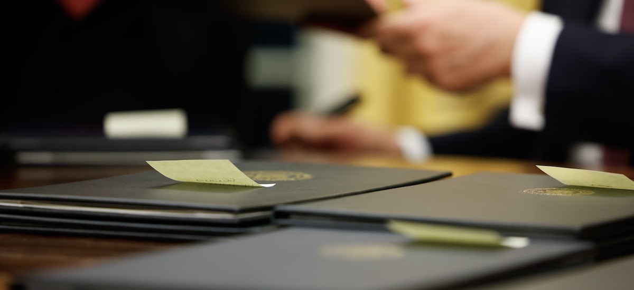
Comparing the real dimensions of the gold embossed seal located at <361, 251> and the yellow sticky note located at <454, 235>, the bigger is the yellow sticky note.
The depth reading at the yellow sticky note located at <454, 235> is 55 cm.
